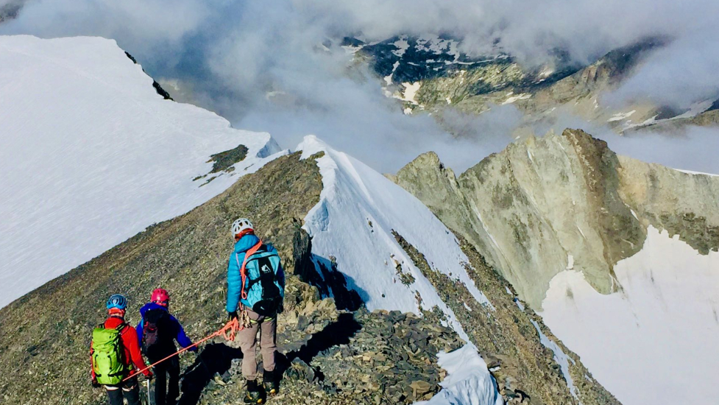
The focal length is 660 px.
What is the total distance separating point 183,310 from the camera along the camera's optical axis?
67.9 ft

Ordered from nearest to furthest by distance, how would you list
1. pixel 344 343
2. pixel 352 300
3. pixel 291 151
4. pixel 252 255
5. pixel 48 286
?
pixel 252 255 → pixel 344 343 → pixel 352 300 → pixel 48 286 → pixel 291 151

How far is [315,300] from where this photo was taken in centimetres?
1883

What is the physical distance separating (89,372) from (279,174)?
48.7 ft

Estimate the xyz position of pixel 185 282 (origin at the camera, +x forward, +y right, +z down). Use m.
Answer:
(22.78, -6.09, 2.81)

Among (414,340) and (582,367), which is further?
(582,367)

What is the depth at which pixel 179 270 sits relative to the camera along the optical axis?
24.1 metres

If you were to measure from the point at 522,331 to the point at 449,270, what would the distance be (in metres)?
4.56

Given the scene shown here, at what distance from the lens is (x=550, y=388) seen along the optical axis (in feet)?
88.4

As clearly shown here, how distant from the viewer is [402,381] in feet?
49.6

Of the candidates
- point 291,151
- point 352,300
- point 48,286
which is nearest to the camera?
point 352,300

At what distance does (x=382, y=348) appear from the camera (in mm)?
16613

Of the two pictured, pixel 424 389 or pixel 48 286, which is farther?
pixel 48 286

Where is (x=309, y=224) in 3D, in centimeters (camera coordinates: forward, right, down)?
(2373, -183, 81)

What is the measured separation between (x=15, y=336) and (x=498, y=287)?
76.7 feet

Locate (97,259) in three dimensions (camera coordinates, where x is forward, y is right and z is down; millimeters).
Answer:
(29837, -12214, 2706)

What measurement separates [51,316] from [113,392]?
46.2 ft

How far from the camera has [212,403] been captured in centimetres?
1397

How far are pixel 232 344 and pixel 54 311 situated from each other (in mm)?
12017

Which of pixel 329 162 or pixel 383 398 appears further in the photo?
pixel 329 162

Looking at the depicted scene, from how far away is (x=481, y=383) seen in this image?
1544 cm

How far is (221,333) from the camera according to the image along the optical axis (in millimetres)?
17270

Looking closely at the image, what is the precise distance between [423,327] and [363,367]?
392 centimetres
